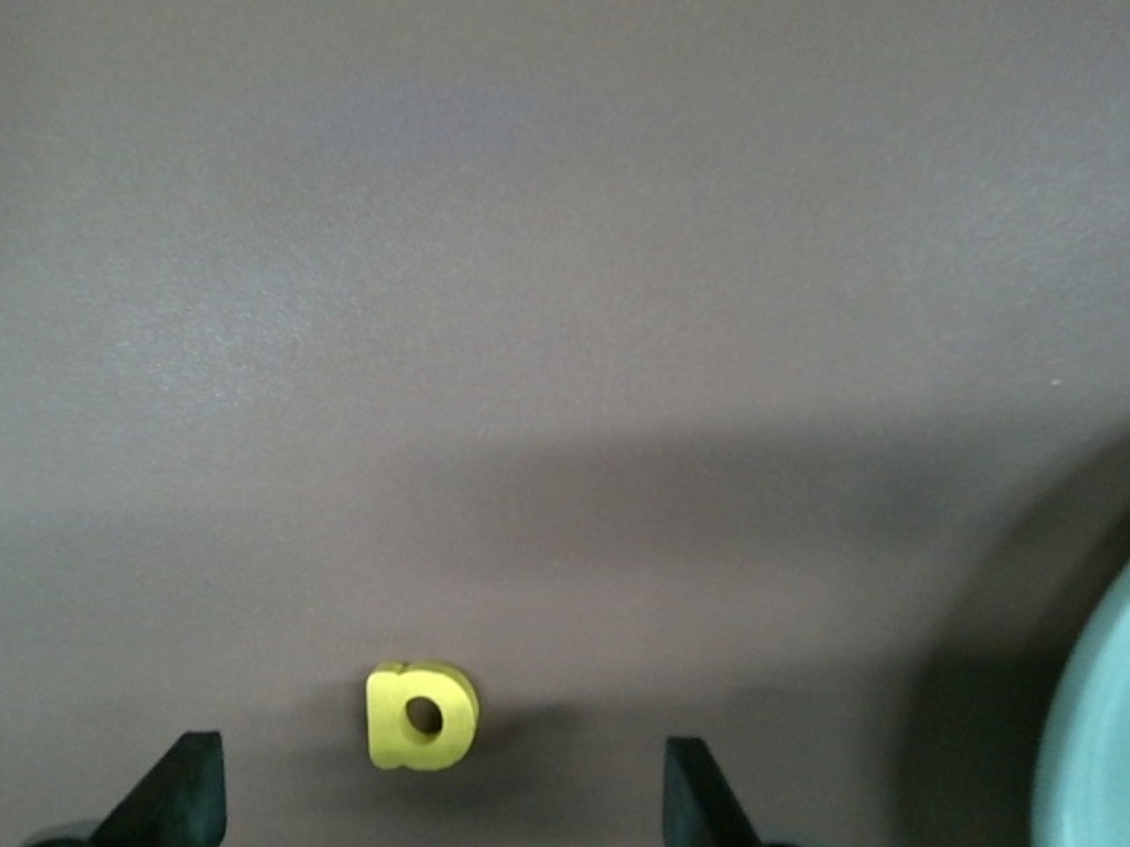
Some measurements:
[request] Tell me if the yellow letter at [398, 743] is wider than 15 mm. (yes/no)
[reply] yes
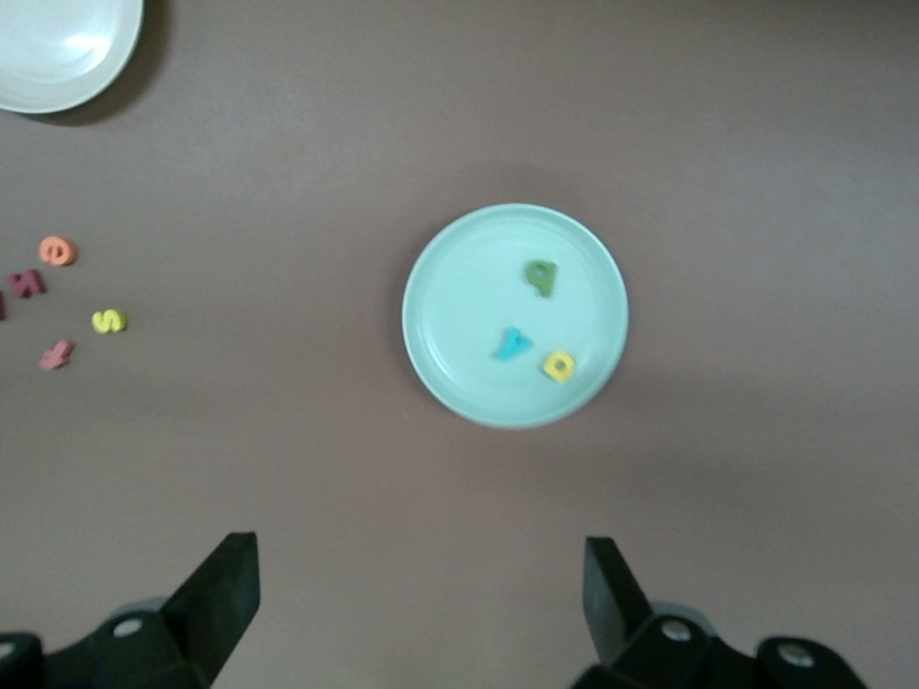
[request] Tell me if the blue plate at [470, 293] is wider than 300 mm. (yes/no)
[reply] no
